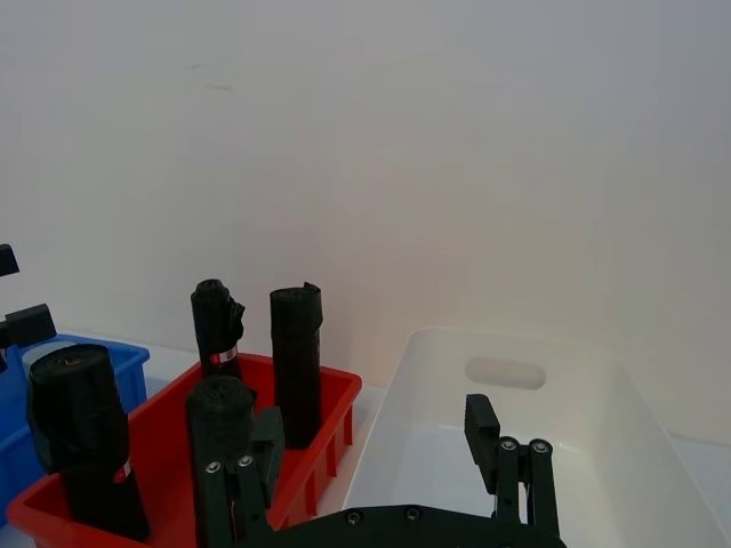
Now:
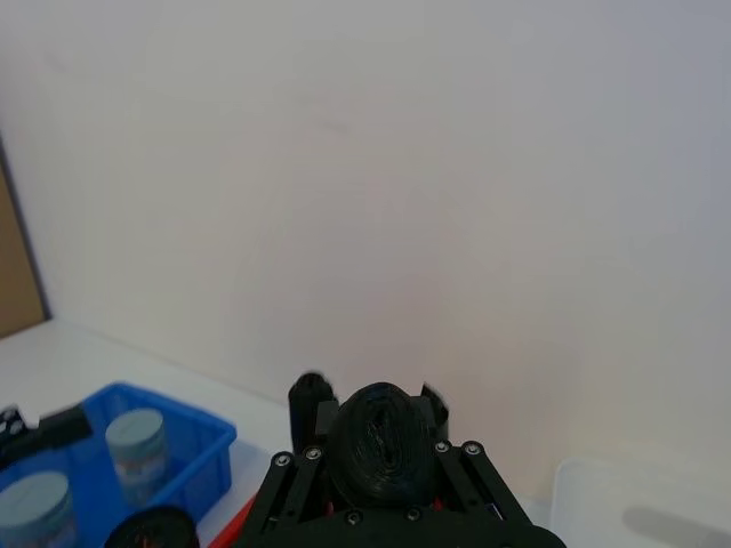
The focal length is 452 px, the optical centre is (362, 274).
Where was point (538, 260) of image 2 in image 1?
[387, 181]
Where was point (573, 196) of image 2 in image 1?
[405, 127]
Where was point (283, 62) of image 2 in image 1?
[175, 35]
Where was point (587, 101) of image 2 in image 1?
[404, 53]
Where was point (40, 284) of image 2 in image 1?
out of view
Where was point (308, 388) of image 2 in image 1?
[207, 287]
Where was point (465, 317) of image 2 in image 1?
[340, 238]
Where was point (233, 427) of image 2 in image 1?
[146, 349]
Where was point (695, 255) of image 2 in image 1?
[489, 162]
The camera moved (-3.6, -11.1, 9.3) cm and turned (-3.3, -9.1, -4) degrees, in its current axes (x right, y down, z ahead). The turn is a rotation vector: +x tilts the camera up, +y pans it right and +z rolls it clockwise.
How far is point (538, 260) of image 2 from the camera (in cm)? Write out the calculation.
Same point in image 1: (387, 181)
Lens distortion: small
With the camera's turn undone = (387, 181) rotated by (3.3, 9.1, 4) degrees = (469, 156)
Disparity in y = 156 - 260 = -104 px
Pixels from centre = 156 - 274 = -118 px
Depth = (focal length * move down - pixels from centre * move ahead) / disparity = (452 * (-11.1) - (-118) * 9.3) / (-104) = (-5017.2 - (-1097.4)) / (-104) = -3919.8 / (-104) = 37.7 cm
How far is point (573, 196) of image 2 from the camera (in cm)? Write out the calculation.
Same point in image 1: (405, 127)
Lens distortion: small
With the camera's turn undone = (405, 127) rotated by (3.3, 9.1, 4) degrees = (493, 99)
Disparity in y = 99 - 196 = -97 px
Pixels from centre = 99 - 274 = -175 px
Depth = (focal length * move down - pixels from centre * move ahead) / disparity = (452 * (-11.1) - (-175) * 9.3) / (-97) = (-5017.2 - (-1627.5)) / (-97) = -3389.7 / (-97) = 34.9 cm
